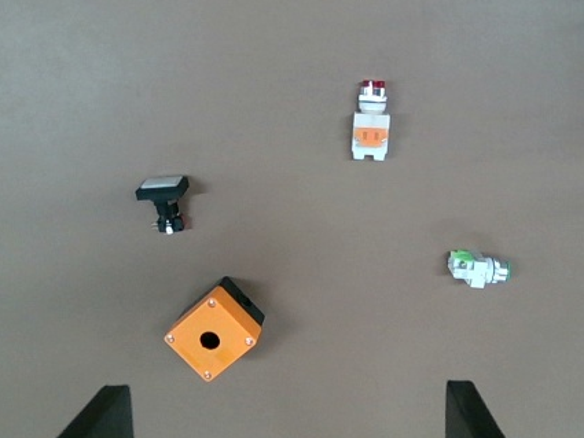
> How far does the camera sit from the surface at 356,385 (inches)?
26 in
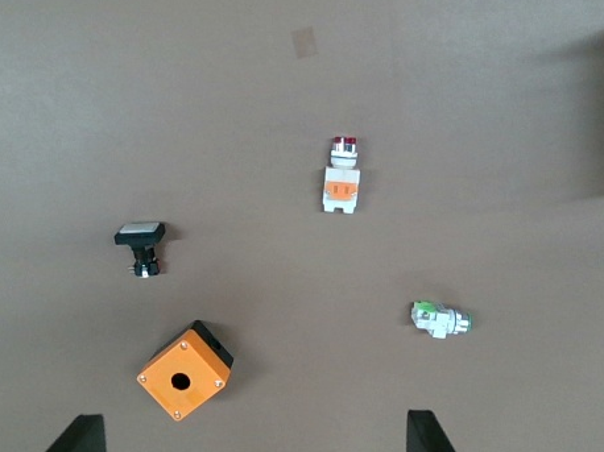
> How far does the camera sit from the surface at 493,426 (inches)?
25 in
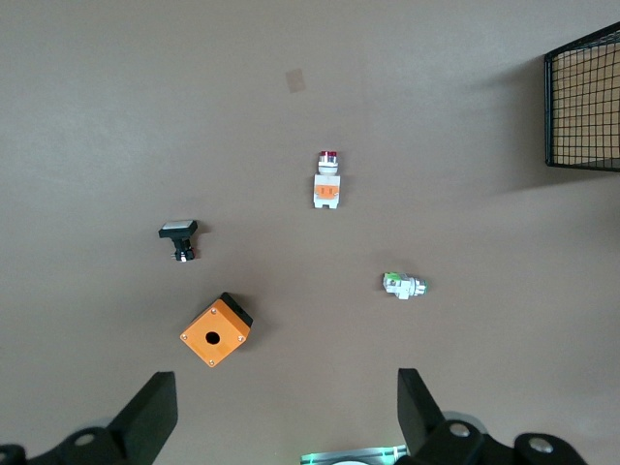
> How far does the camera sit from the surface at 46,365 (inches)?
26 in
